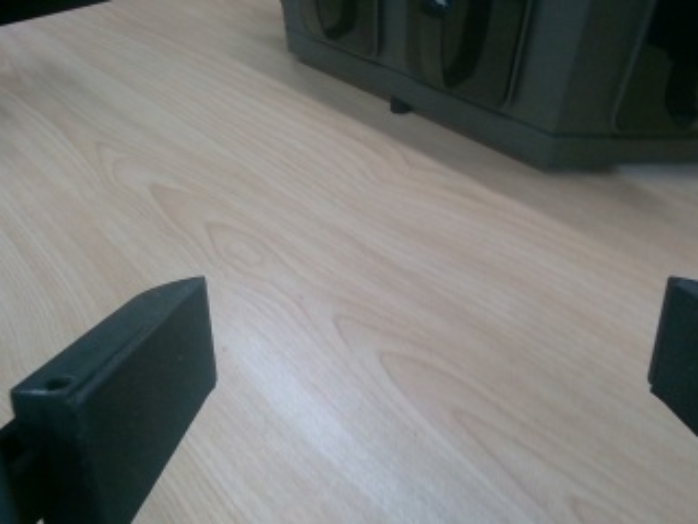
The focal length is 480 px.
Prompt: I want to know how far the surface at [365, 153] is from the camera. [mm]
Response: 312

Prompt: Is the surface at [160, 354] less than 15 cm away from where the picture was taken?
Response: Yes.

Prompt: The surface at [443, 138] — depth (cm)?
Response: 32.1

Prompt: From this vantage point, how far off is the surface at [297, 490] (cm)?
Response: 16.6

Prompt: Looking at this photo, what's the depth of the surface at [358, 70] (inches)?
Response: 14.2

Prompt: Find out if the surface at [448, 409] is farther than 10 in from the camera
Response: No.

